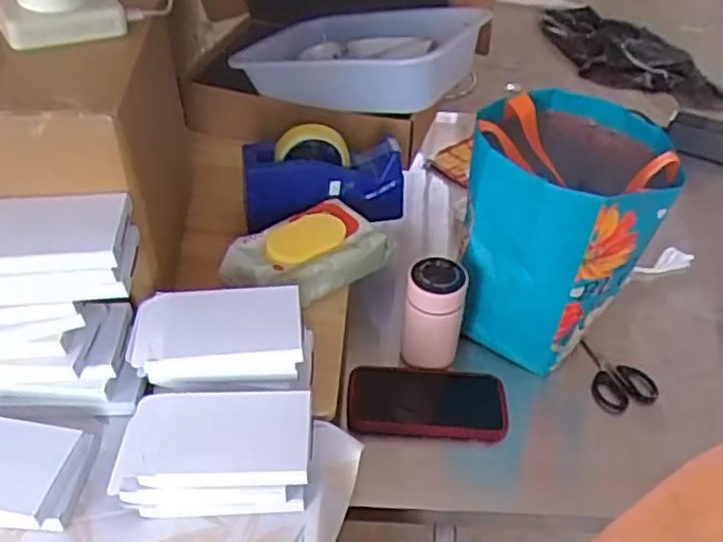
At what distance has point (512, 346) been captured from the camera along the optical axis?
803 mm

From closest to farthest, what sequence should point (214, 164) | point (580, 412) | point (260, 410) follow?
point (260, 410), point (580, 412), point (214, 164)

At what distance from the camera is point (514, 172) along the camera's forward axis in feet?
2.29

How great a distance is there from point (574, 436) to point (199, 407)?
1.329 ft

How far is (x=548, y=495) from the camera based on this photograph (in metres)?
0.69

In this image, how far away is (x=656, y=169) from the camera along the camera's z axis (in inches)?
27.97

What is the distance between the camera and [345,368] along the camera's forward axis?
2.558 feet

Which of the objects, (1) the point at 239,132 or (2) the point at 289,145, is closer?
(2) the point at 289,145

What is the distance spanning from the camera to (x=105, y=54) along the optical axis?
716 millimetres

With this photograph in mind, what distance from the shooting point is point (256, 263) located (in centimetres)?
77.8

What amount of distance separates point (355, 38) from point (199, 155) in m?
0.34

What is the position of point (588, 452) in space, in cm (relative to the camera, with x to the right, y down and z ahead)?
(24.2, 19.4, 74.1)

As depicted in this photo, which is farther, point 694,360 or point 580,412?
point 694,360

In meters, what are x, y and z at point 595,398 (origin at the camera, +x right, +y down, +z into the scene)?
(0.265, 0.144, 0.785)

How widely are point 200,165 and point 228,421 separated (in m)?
0.53

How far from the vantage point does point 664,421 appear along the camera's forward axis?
77.9 centimetres

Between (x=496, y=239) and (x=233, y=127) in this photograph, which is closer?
(x=496, y=239)

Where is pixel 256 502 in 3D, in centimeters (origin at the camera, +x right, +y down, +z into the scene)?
(-9.0, 19.9, 59.8)

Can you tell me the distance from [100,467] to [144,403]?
7.3cm

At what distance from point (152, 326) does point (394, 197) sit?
1.318 ft

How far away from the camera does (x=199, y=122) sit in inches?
44.82

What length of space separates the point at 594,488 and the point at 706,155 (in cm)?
75.3

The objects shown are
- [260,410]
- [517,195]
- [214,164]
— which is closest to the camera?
[260,410]
